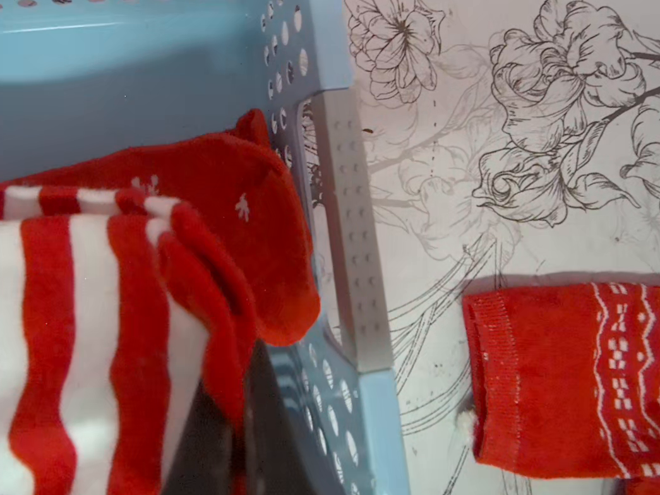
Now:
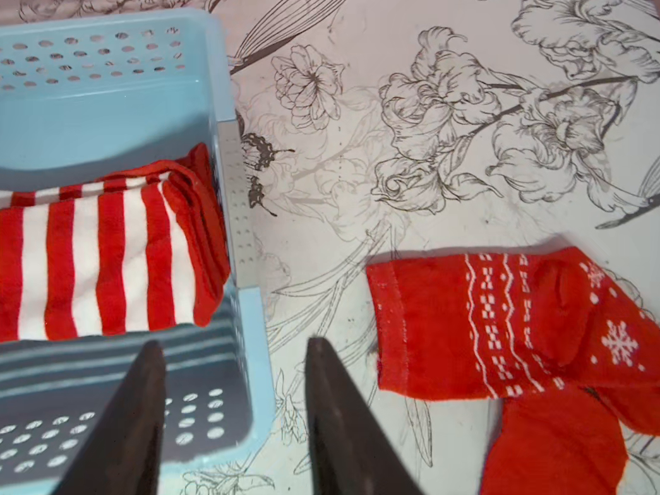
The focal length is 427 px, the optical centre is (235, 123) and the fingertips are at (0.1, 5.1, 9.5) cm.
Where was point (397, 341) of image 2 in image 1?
[507, 402]
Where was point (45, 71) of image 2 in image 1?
out of view
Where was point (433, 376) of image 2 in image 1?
[549, 448]
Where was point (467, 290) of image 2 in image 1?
[596, 333]
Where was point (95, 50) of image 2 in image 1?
out of view
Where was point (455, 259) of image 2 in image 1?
[581, 292]
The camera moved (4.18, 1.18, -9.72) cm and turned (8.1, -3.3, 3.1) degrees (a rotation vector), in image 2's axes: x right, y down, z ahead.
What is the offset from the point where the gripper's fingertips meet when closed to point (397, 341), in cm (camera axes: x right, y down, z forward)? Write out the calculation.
Match in image 1: (507, 402)
Lens distortion: small
Without the rotation = (507, 402) rotated by (-8.1, 3.3, -3.1) degrees = (596, 494)
Parallax in x = 596 − 397 = 199 px
Pixels from centre = 596 − 235 = 361 px
Depth = (focal length × move right − pixels from centre × move ahead) / parallax = (427 × 4.18 − 361 × (-9.72)) / 199 = (1784.86 − (-3508.92)) / 199 = 5293.78 / 199 = 26.6 cm
Right of the camera ≈ 10.2 cm
Down from the camera ≈ 12.7 cm
From the fingertips = (right, down, depth) − fingertips = (10.2, 12.7, 26.6) − (0.1, 5.1, 9.5) = (10.1, 7.6, 17.1) cm
Between the fingers? no
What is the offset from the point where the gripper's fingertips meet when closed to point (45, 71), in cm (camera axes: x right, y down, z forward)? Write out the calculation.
Match in image 1: out of view, so can't triangulate
Depth by eye ≈ 28.0 cm
Right of the camera ≈ -12.4 cm
Down from the camera ≈ -3.1 cm
From the fingertips = (right, down, depth) − fingertips = (-12.4, -3.1, 28.0) − (0.1, 5.1, 9.5) = (-12.5, -8.2, 18.5) cm
Between the fingers? no
